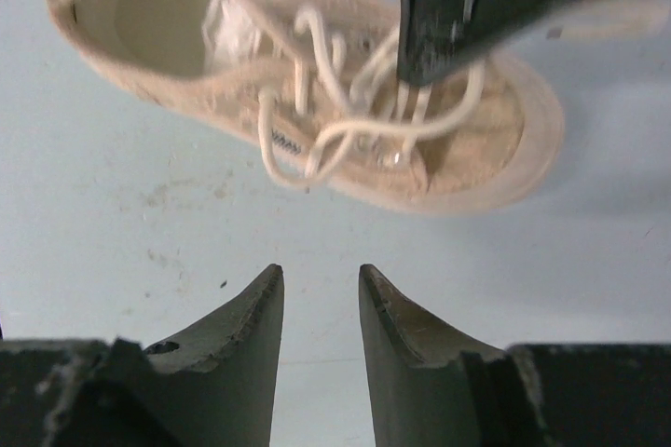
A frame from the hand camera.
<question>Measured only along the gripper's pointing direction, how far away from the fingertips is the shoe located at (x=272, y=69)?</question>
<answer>0.067 m</answer>
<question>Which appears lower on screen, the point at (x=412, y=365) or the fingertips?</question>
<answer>the point at (x=412, y=365)</answer>
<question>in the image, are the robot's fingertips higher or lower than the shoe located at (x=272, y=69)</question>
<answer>lower</answer>
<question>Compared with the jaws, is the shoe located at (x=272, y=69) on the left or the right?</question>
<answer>left</answer>
